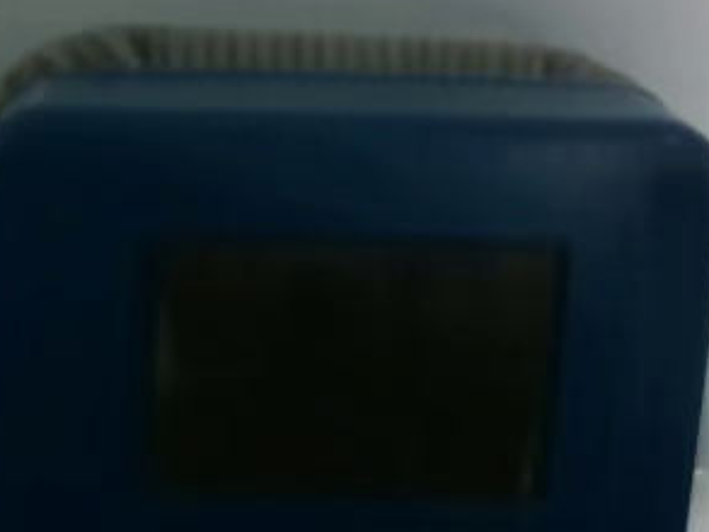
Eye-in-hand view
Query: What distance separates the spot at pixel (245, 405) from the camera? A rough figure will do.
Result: around 4 in
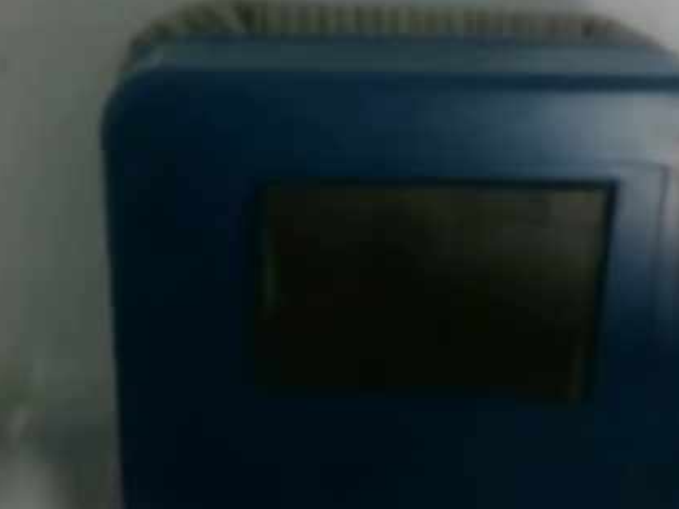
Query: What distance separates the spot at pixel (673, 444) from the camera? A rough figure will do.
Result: around 3 in
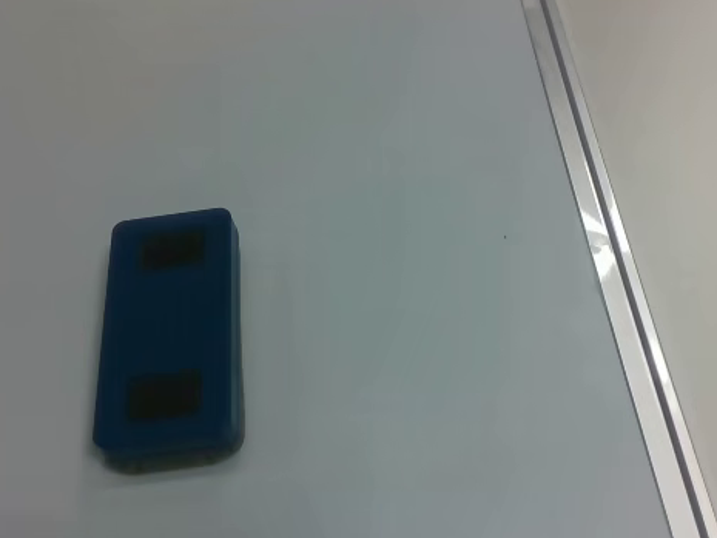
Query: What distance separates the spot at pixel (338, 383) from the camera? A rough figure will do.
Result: around 15 in
